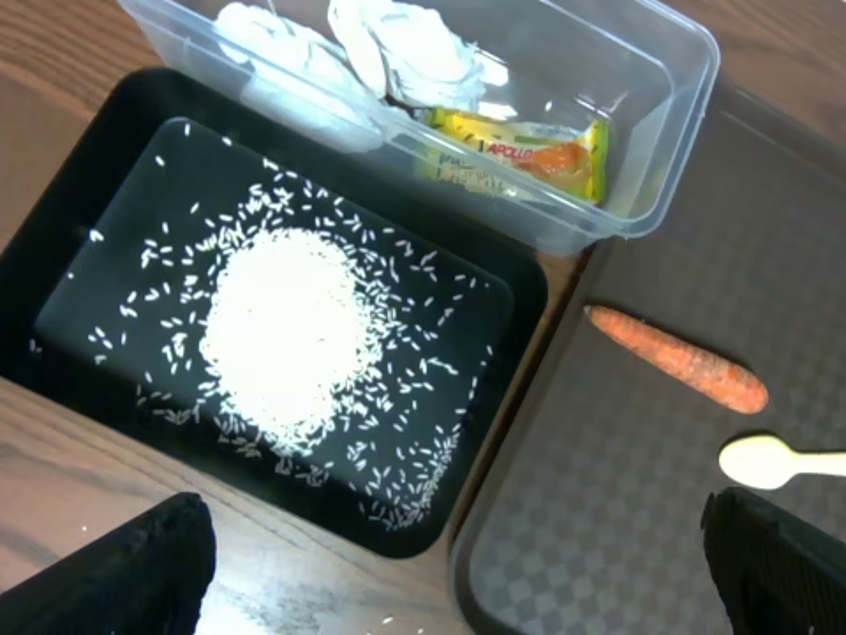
the black tray near (175, 147) vertical alignment error from the tool axis, hand camera - Up: 1.2 cm.
the black tray near (175, 147) lateral side relative to the gripper - Left.
required lateral move for the carrot near (691, 364) - Right.
the carrot near (691, 364) forward separation from the fingertips along the gripper's axis - 25.5 cm.
the black tray near (175, 147) distance to camera - 35.2 cm.
